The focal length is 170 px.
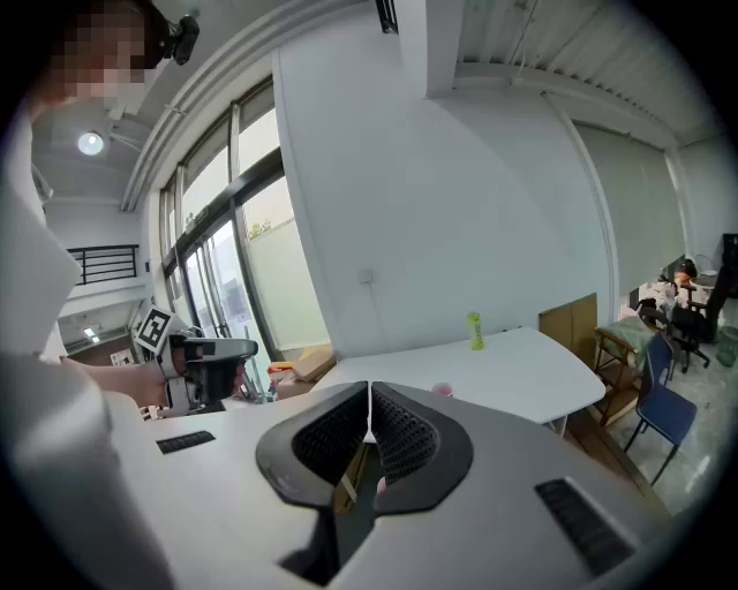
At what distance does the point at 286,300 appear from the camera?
150.5 centimetres

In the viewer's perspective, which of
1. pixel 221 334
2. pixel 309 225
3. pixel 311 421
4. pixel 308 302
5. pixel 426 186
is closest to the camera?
pixel 311 421

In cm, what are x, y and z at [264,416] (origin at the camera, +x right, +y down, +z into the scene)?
(-5.0, 5.7, 6.4)

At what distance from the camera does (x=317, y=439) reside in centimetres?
6.5

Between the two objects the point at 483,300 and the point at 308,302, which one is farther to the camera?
the point at 308,302

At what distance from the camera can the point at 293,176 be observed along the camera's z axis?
1.005 meters

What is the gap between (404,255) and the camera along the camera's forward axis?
3.165 feet

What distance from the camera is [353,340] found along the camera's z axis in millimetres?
1096

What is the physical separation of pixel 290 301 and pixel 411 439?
1.617m

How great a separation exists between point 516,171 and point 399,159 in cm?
72.6

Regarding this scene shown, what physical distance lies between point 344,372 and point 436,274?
74.9 cm

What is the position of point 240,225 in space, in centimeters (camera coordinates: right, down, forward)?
(-135.3, -72.3, 147.7)

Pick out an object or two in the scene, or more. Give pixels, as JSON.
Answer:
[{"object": "cup", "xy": [441, 392]}]

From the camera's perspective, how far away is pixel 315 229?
3.416 ft

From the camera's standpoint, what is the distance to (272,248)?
1.471 m

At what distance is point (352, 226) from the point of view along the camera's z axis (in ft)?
3.266

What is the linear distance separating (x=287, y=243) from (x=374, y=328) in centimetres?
107.3

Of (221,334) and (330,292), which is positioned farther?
(221,334)
